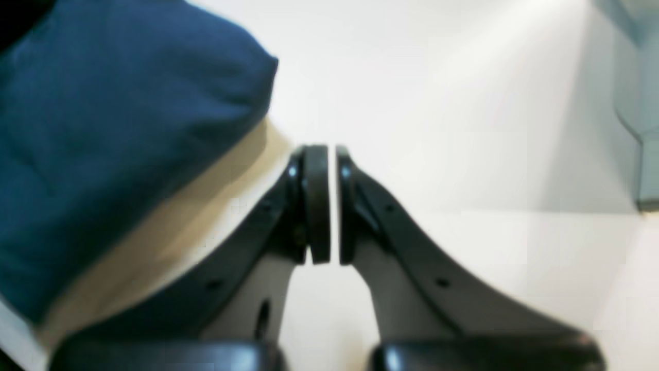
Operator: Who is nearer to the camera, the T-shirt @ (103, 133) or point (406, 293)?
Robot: point (406, 293)
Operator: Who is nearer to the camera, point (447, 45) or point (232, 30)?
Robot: point (232, 30)
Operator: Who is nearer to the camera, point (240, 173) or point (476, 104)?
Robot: point (240, 173)
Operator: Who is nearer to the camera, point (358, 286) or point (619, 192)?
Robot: point (358, 286)
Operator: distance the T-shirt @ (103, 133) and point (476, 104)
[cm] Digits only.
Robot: 31.0
